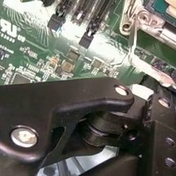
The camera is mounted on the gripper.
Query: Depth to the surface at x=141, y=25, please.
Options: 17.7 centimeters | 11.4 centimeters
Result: 17.7 centimeters
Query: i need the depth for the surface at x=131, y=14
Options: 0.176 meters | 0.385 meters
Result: 0.176 meters
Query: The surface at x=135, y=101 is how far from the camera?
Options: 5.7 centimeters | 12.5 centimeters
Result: 12.5 centimeters
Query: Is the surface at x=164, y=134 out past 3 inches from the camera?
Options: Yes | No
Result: Yes
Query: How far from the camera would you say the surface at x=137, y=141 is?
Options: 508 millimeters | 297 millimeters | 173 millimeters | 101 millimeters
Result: 101 millimeters
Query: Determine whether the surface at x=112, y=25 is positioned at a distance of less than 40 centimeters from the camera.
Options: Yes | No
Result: Yes
